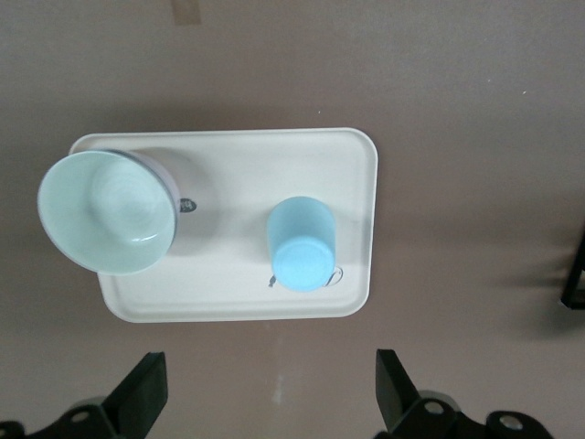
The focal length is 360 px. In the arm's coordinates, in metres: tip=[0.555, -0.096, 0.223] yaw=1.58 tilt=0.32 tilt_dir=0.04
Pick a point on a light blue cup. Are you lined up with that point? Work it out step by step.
Light blue cup: pixel (302, 223)
Spot straight below the gripper: (282, 196)
Error right in the image: about 0.019 m
Error up in the image: about -0.007 m
Image right, in the arm's axes = (cos(yaw), sin(yaw)) = (cos(1.58), sin(1.58)) = (-0.009, 1.000)
Image up, in the arm's axes = (-sin(yaw), cos(yaw)) = (-1.000, -0.009)
Move = error right * image right + error up * image up = 0.019 * (-0.009, 1.000) + (-0.007) * (-1.000, -0.009) = (0.007, 0.019) m
New position = tip + move = (0.555, -0.096) + (0.007, 0.019) = (0.562, -0.077) m
Length of the move = sqrt(0.007^2 + 0.019^2) = 0.02025 m
Lined up (within 0.02 m)? 0.02025 >= 0.02, so no
